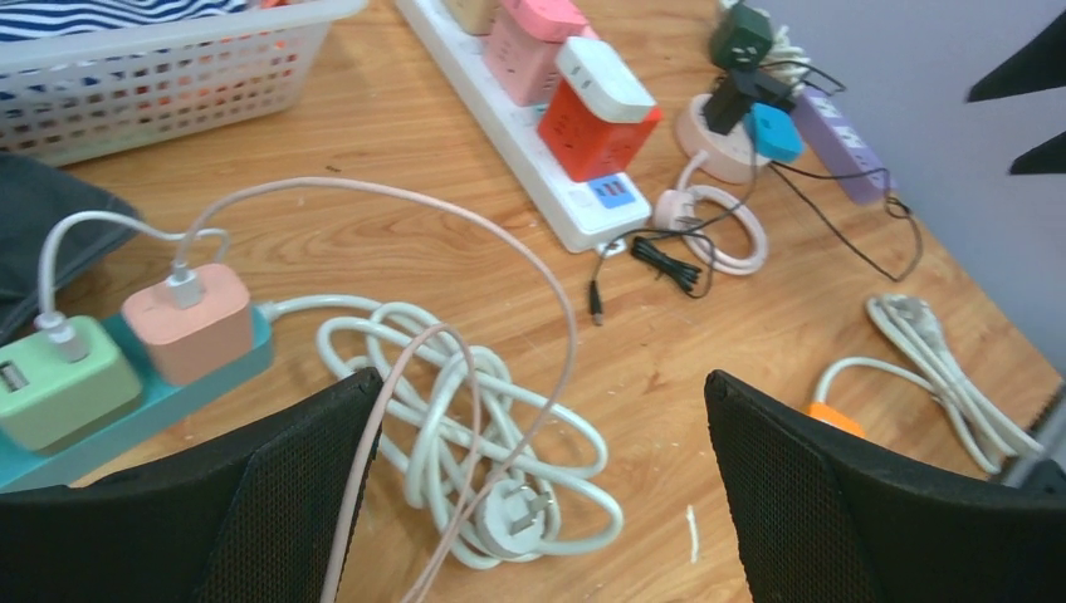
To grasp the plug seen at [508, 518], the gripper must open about 3.5 cm.
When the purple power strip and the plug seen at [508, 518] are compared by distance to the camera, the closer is the plug.
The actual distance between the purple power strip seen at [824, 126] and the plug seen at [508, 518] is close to 60.4 cm.
